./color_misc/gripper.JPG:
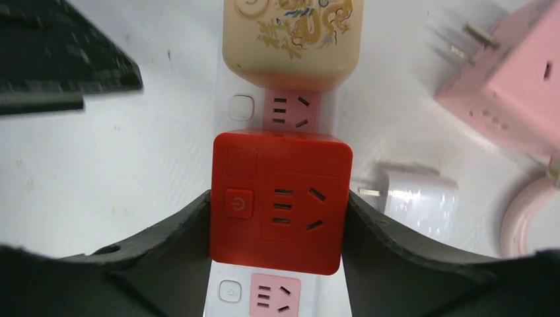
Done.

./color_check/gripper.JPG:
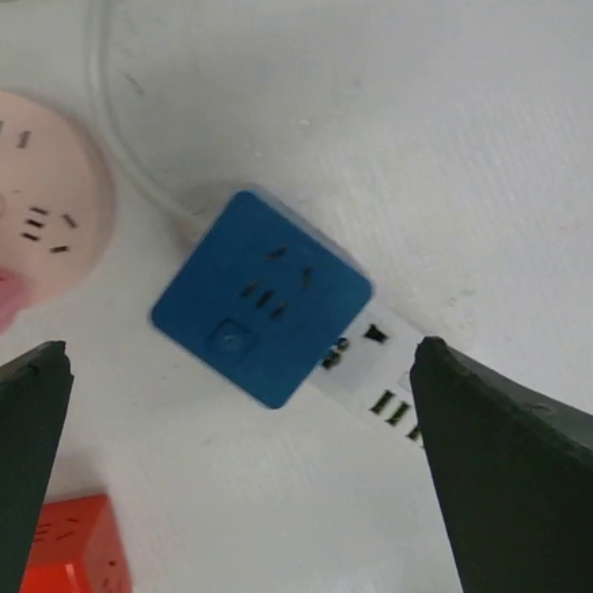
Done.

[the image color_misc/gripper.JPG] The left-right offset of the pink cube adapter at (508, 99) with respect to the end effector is eleven centimetres right.
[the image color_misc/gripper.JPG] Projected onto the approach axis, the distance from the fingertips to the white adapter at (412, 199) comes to one centimetre.
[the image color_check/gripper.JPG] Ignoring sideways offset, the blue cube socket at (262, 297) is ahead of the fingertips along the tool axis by five centimetres.
